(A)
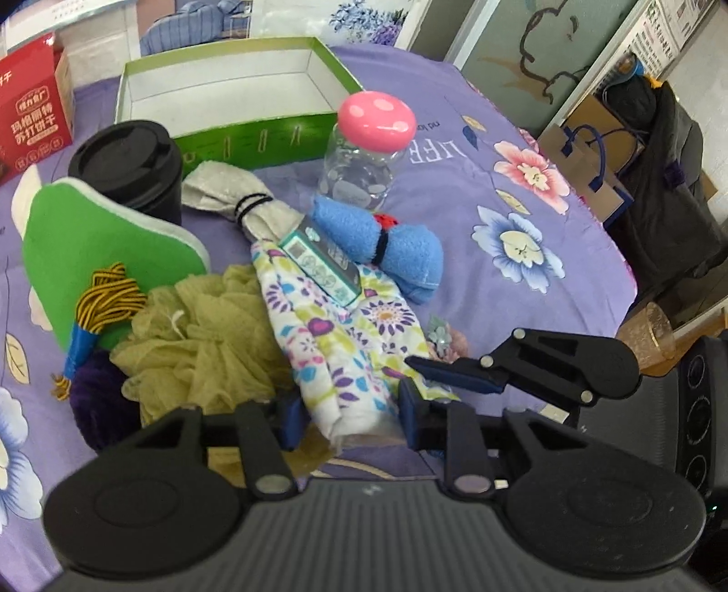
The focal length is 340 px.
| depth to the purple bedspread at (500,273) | 0.358 metres |
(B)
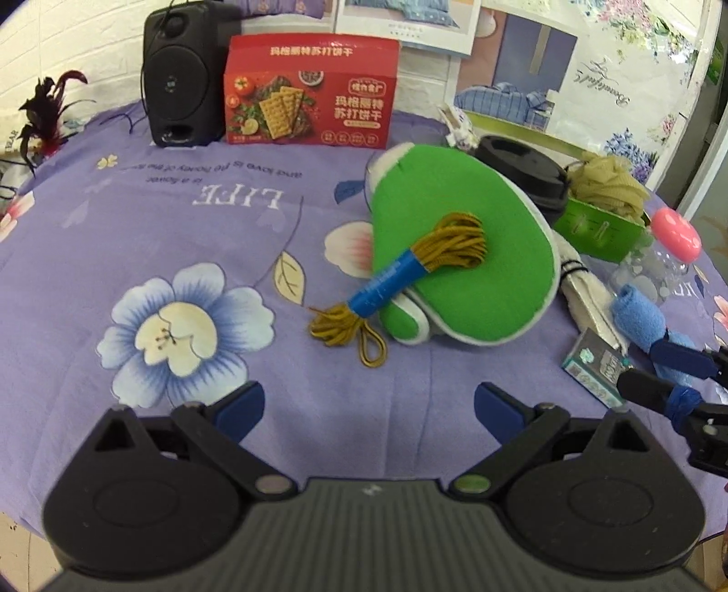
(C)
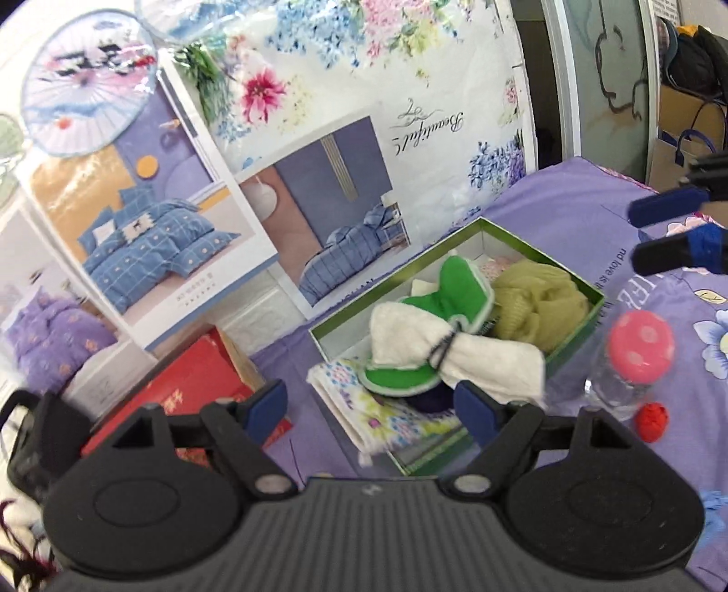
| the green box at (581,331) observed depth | 0.310 metres |
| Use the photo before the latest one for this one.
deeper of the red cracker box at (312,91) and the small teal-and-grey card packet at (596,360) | the red cracker box |
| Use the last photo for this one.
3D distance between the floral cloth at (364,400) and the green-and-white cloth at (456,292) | 0.145 metres |
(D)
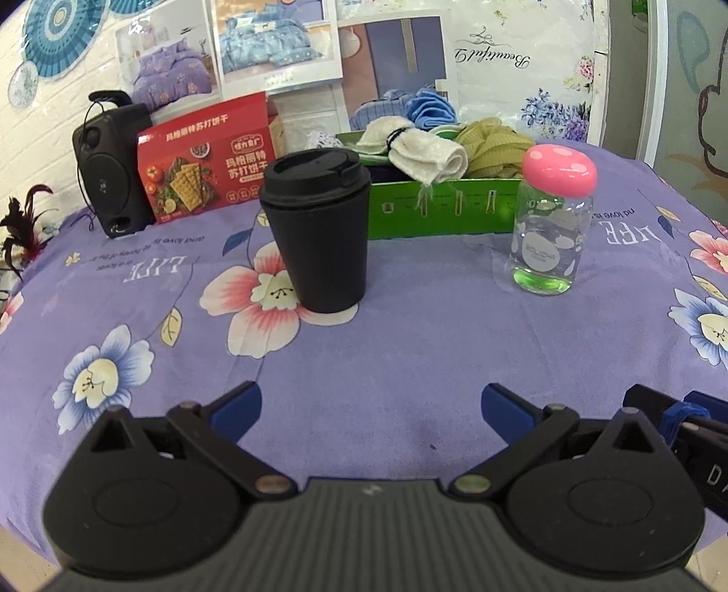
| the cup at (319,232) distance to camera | 0.235 metres |
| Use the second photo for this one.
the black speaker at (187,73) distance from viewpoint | 0.326 metres |
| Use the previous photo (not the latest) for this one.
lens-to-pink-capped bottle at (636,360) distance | 0.207 metres |
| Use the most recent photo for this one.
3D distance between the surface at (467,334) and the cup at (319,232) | 0.137 metres |
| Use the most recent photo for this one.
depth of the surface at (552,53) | 0.422 metres |
